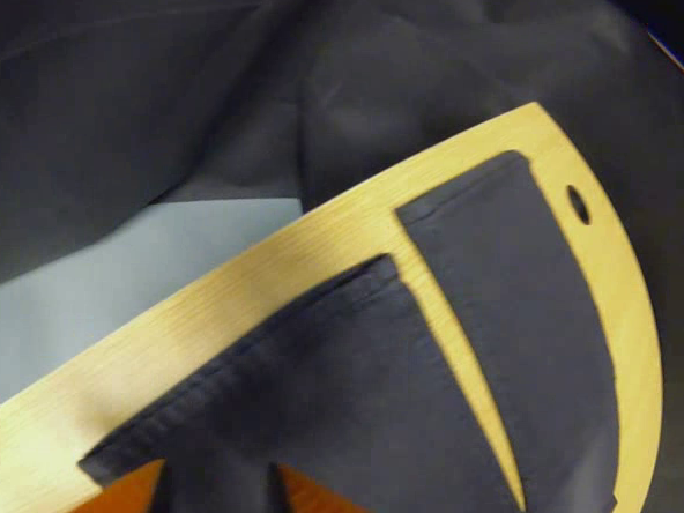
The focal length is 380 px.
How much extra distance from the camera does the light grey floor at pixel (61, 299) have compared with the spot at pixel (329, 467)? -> 0.514 m
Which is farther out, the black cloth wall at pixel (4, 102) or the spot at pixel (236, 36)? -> the spot at pixel (236, 36)
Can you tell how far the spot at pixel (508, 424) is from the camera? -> 0.245 m
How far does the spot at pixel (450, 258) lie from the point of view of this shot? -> 0.255 m
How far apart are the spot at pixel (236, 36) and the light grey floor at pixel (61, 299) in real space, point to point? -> 0.760 m
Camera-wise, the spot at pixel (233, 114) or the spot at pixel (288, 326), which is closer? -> the spot at pixel (288, 326)
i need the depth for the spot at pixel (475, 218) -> 0.283 m
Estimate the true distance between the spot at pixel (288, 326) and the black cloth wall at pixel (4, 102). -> 0.446 m
